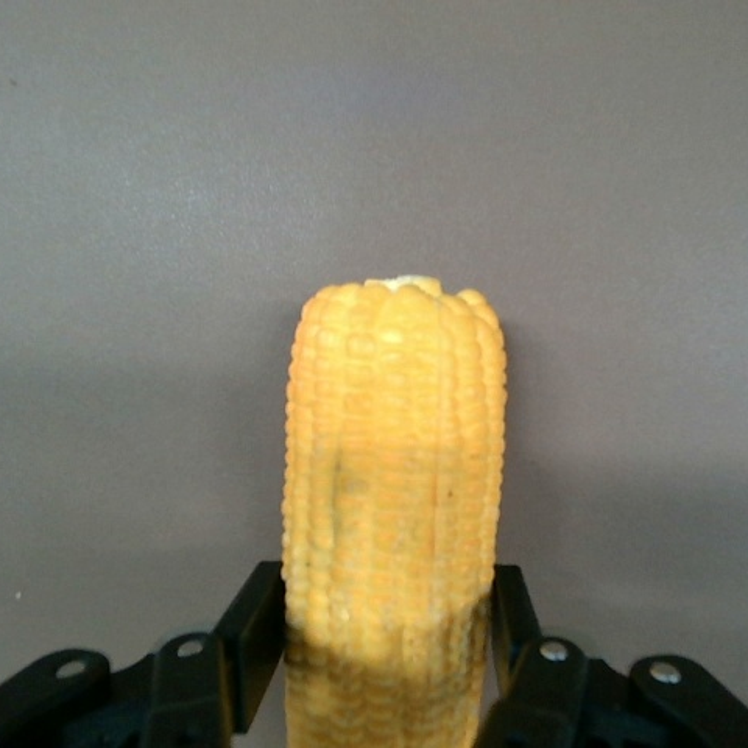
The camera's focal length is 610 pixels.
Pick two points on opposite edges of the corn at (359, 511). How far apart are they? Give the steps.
Actual span: about 4.9 cm
Edge pixels: (282, 508), (497, 517)
Apparent span = sqrt((497 - 282)^2 + (517 - 508)^2) = 215 px
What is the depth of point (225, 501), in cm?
17.1
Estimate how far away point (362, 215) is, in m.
0.166
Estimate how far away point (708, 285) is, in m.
0.164
